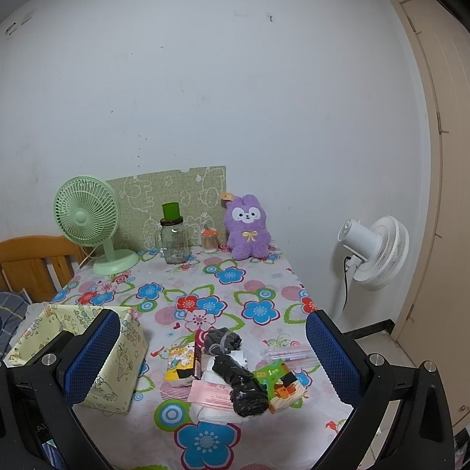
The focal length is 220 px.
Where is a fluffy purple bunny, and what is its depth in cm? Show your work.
Location: (250, 239)
Edge pixels: (228, 230), (265, 224)
Size in the image = √((265 − 228)² + (230 − 224)²) = 37 px
Physical size ≈ 12.2 cm
Distance = focal length × physical size ÷ size in the image = 220 × 12.2 ÷ 37 = 72.5 cm
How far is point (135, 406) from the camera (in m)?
0.26
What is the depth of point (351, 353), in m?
0.07
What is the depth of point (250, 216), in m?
0.70
